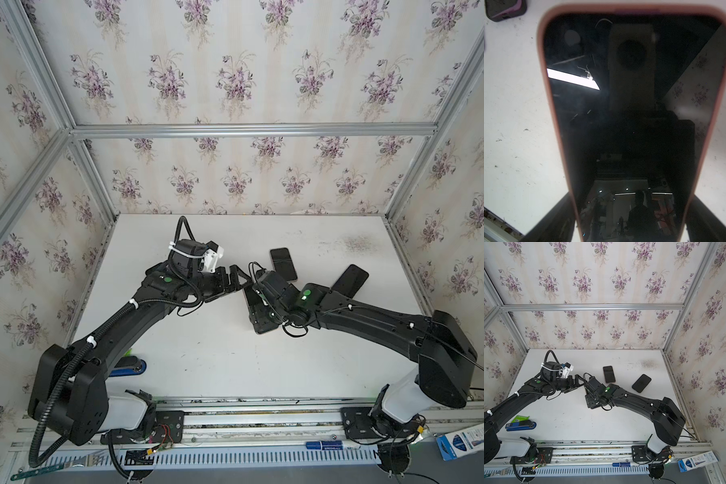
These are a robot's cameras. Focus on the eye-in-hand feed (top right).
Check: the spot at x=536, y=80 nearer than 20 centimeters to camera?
no
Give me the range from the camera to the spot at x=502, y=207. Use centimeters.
26.3 centimeters
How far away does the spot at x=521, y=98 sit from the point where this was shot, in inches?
10.0 inches
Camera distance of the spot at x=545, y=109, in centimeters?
24.0 centimeters
